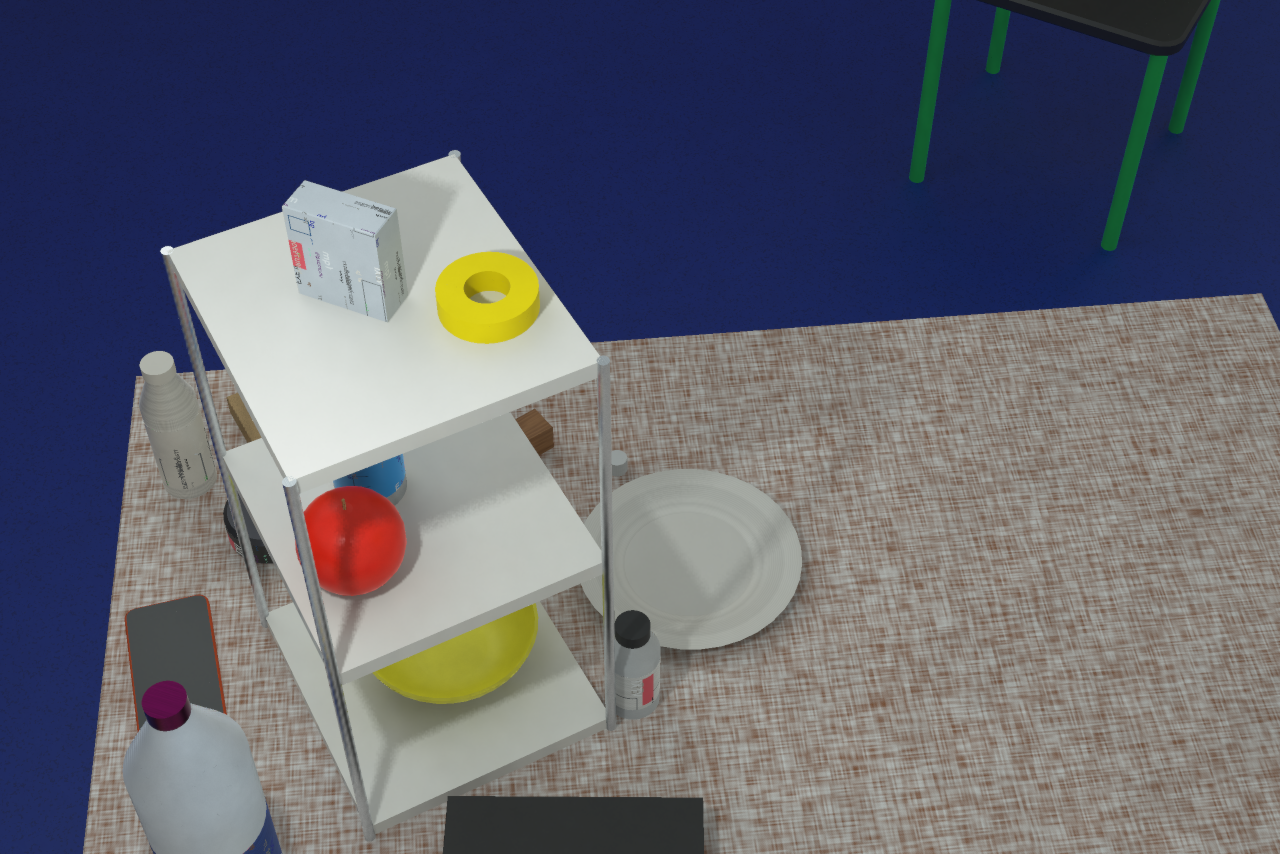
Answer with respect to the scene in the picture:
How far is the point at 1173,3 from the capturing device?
2999 mm

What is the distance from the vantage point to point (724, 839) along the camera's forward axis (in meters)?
1.486

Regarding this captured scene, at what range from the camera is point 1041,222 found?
10.904ft

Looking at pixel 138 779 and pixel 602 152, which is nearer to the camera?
pixel 138 779

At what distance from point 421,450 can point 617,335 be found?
1.692 meters

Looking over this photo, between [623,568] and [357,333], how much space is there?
508 millimetres

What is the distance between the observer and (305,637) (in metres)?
1.600

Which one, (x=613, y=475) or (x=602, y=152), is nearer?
(x=613, y=475)

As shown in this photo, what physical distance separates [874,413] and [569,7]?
7.149 ft

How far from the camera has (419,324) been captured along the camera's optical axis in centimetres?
123.6

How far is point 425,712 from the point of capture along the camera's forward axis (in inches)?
60.98

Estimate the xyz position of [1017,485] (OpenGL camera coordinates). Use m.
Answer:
(0.363, -0.056, -1.736)

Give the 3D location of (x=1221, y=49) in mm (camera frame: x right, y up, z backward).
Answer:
(1183, 768, -3669)

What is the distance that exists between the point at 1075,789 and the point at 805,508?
0.368 m

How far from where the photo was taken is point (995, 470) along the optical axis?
174.8cm

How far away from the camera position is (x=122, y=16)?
12.273ft

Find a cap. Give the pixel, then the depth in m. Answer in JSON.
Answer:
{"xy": [619, 463], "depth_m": 1.732}

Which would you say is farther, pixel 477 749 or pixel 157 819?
pixel 477 749
